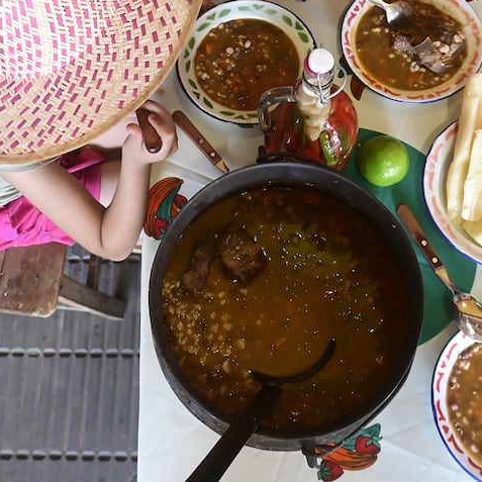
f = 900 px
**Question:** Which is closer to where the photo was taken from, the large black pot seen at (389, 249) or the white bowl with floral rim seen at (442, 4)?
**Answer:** The large black pot is in front.

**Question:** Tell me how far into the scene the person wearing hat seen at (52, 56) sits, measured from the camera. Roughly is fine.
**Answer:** 959 millimetres from the camera.

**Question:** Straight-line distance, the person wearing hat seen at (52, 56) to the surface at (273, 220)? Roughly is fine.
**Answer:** It comes to 308 millimetres.

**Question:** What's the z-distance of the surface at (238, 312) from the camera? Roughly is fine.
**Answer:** The surface at (238, 312) sits about 1001 millimetres away.

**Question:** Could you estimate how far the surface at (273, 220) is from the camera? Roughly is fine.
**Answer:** Estimated at 1028 millimetres.

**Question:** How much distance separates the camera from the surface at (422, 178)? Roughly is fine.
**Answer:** Roughly 1118 millimetres from the viewpoint.

